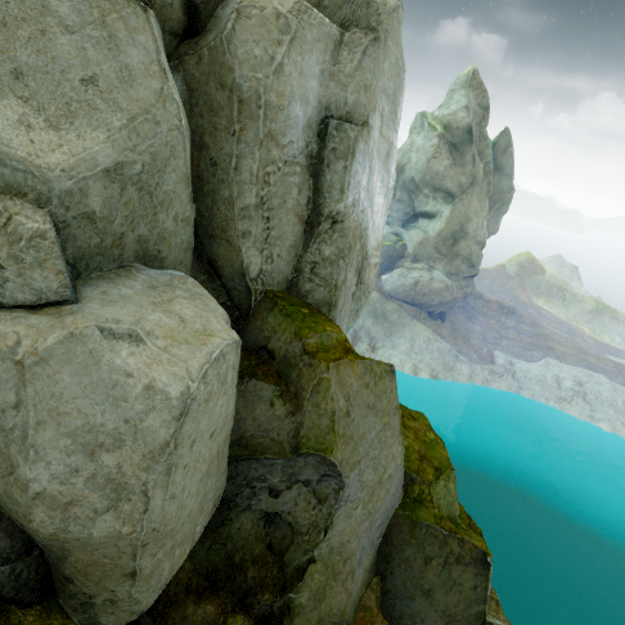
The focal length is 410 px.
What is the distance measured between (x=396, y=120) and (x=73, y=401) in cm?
1307

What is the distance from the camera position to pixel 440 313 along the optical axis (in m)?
50.8

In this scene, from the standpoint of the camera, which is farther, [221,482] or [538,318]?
[538,318]

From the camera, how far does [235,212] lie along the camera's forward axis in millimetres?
9686

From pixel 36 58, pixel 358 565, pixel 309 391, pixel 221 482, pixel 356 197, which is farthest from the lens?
pixel 356 197

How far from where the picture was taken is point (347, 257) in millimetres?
12674

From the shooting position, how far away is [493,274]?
73455 mm

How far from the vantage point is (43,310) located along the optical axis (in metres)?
5.87

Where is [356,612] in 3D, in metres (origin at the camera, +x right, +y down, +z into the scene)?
(1.19, 7.98, 10.47)

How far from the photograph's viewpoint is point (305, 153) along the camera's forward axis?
427 inches

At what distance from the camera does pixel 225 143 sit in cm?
915

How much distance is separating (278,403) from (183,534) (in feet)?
10.8

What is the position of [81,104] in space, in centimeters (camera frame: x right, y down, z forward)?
(-355, -319, 666)

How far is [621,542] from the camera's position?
109 feet

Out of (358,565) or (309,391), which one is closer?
(309,391)

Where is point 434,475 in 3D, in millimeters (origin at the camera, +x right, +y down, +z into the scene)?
(4053, 5424, 13276)

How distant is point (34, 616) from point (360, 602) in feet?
26.2

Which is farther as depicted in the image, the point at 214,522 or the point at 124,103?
the point at 214,522

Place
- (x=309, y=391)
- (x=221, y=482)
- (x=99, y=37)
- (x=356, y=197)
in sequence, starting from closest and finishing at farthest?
1. (x=99, y=37)
2. (x=221, y=482)
3. (x=309, y=391)
4. (x=356, y=197)

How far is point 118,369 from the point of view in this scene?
565 centimetres

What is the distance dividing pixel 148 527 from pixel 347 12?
13.3 meters

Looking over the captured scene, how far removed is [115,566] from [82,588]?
2.90 feet

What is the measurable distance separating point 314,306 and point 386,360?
35919 mm
